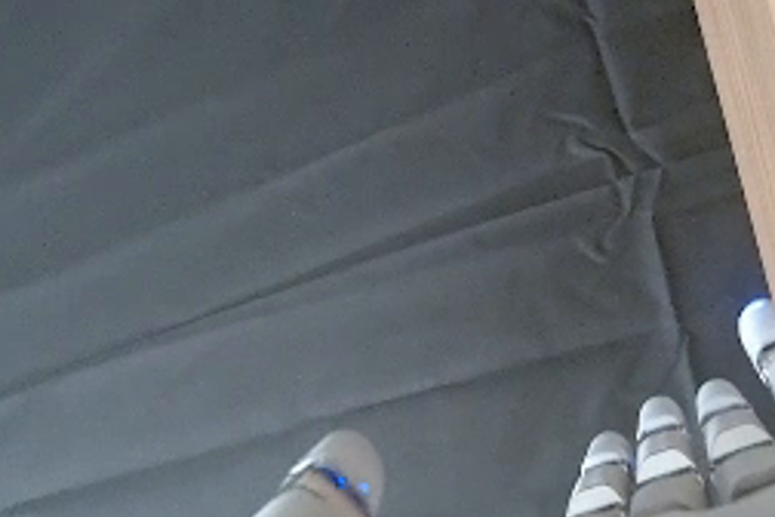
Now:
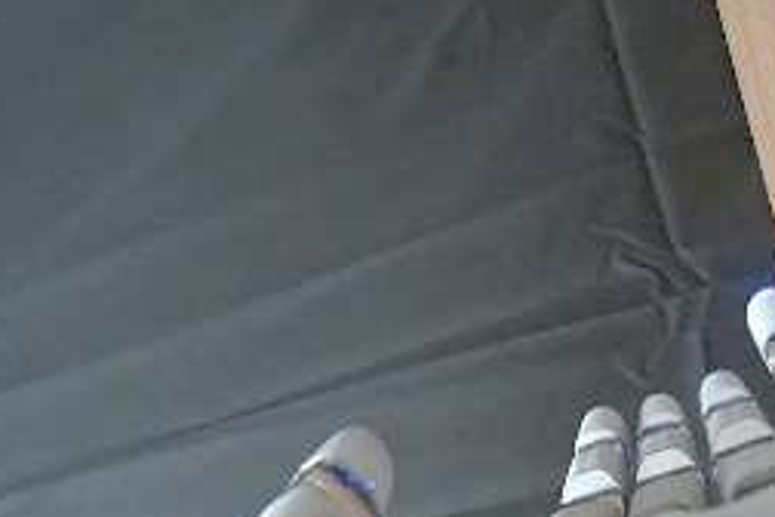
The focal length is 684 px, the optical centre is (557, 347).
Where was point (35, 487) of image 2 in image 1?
[30, 388]
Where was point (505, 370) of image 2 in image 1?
[473, 254]
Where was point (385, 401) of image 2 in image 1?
[361, 290]
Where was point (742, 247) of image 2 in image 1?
[690, 126]
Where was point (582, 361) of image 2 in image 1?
[544, 242]
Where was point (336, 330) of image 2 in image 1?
[308, 224]
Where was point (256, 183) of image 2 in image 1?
[213, 80]
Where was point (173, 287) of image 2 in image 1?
[141, 189]
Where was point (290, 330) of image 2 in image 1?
[263, 226]
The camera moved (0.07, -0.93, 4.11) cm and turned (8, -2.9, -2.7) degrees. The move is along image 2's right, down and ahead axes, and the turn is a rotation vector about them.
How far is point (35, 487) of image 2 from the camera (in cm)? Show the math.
Same point in image 1: (30, 388)
Lens distortion: small, but non-square pixels can throw off triangulation
Depth ≈ 53.2 cm
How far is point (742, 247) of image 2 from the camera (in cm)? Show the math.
Same point in image 1: (690, 126)
Lens distortion: small, but non-square pixels can throw off triangulation
Depth ≈ 47.3 cm
